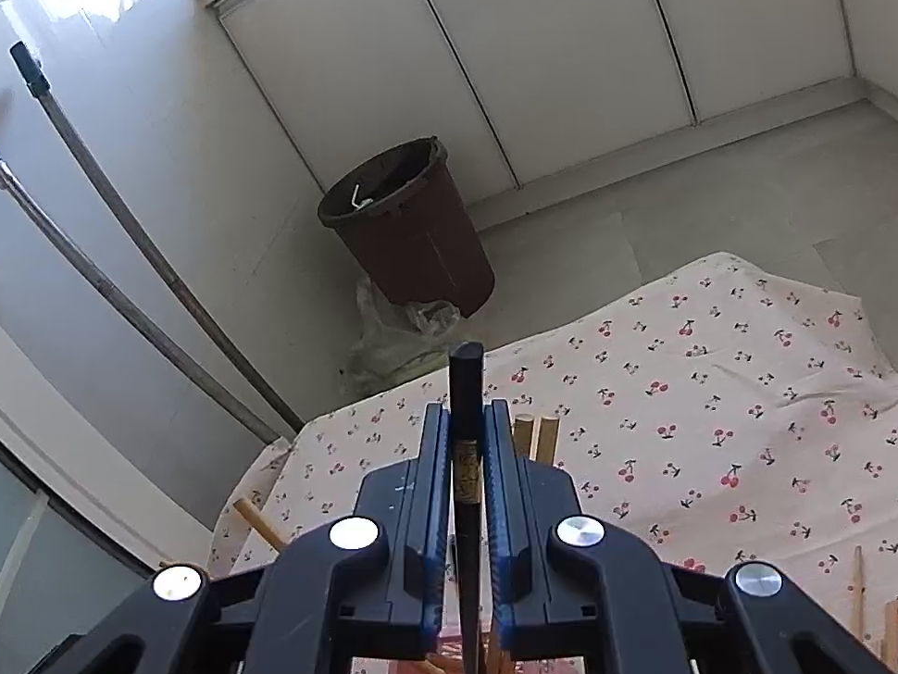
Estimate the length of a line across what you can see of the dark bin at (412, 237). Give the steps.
True span ≈ 21.6 cm
Edges: (357, 260), (468, 217)
Span in pixels = √((468 − 357)² + (260 − 217)²) = 119 px
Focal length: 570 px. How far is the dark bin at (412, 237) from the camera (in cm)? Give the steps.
Depth = focal length × true span / span in pixels = 570 × 21.6 / 119 = 103.5 cm
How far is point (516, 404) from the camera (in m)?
0.48
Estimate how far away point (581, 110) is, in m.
1.10
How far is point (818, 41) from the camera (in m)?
0.96
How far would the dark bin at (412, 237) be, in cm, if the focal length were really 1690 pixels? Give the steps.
Depth = focal length × true span / span in pixels = 1690 × 21.6 / 119 = 306.8 cm
